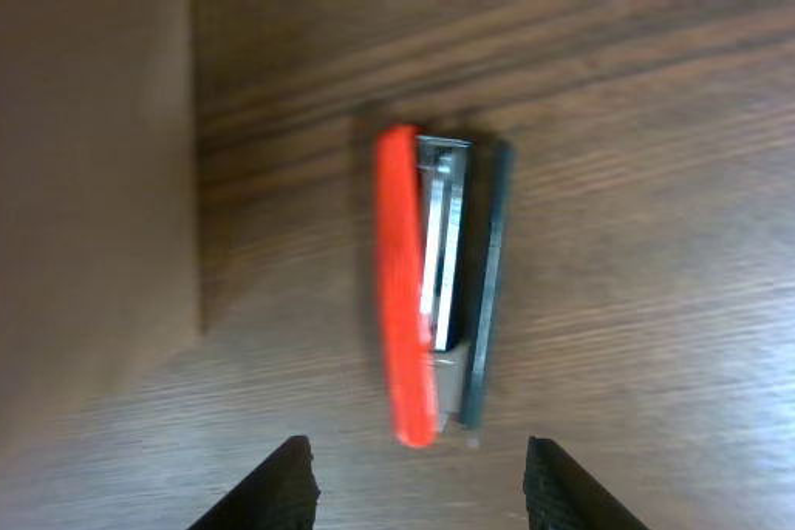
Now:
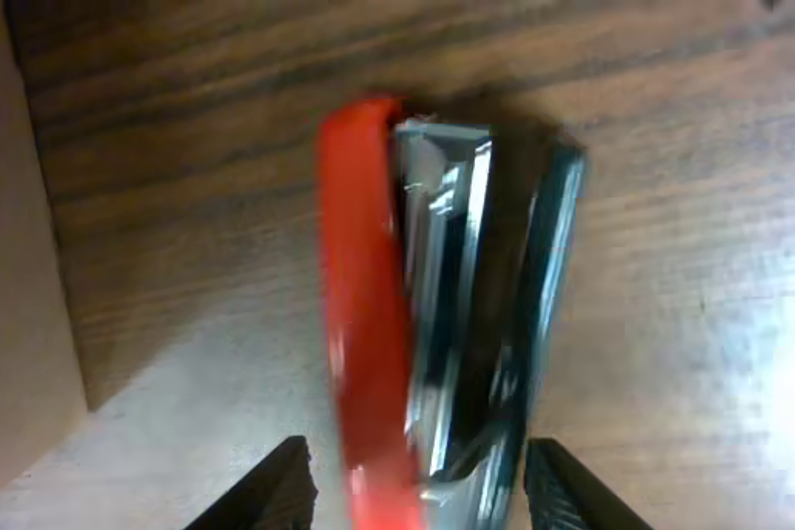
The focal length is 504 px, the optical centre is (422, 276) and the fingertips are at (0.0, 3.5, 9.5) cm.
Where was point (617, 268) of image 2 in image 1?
[534, 213]
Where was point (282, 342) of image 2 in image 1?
[338, 279]
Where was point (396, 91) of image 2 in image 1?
[413, 122]
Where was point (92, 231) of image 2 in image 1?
[216, 207]
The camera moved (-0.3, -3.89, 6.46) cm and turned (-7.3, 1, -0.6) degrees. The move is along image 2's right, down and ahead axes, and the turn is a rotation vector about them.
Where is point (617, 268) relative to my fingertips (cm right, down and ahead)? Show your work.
In image 1: (534, 213)
Lens distortion: small
With the camera's turn undone = (534, 213) rotated by (7.3, -1, 0.6) degrees = (528, 148)
Disparity in y = 148 - 268 = -120 px
Pixels from centre = 148 - 276 = -128 px
Depth = (focal length × move down - pixels from centre × move ahead) / disparity = (504 × (-3.89) - (-128) × 6.46) / (-120) = (-1960.56 - (-826.88)) / (-120) = -1133.68 / (-120) = 9.4 cm
Right of the camera = (x - centre x) × depth / focal length = (617 - 422) × 9.4 / 504 = 3.6 cm
Down from the camera = (y - centre y) × depth / focal length = (268 - 276) × 9.4 / 504 = -0.1 cm
Offset = (right, down, depth) - fingertips = (3.6, -0.1, 9.4) - (0.0, 3.5, 9.5) = (3.6, -3.6, -0.1) cm
Would closing now pinch that exact spot? no
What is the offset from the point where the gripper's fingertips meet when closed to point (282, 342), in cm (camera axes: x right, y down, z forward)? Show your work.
In image 1: (338, 279)
Lens distortion: small
With the camera's turn undone = (338, 279) rotated by (7.3, -1, 0.6) degrees = (329, 213)
Disparity in y = 213 - 342 = -129 px
Pixels from centre = 213 - 276 = -63 px
Depth = (focal length × move down - pixels from centre × move ahead) / disparity = (504 × (-3.89) - (-63) × 6.46) / (-129) = (-1960.56 - (-406.98)) / (-129) = -1553.58 / (-129) = 12.0 cm
Right of the camera = (x - centre x) × depth / focal length = (282 - 422) × 12.0 / 504 = -3.3 cm
Down from the camera = (y - centre y) × depth / focal length = (342 - 276) × 12.0 / 504 = 1.6 cm
Offset = (right, down, depth) - fingertips = (-3.3, 1.6, 12.0) - (0.0, 3.5, 9.5) = (-3.3, -1.9, 2.5) cm
Would closing now pinch that exact spot? no
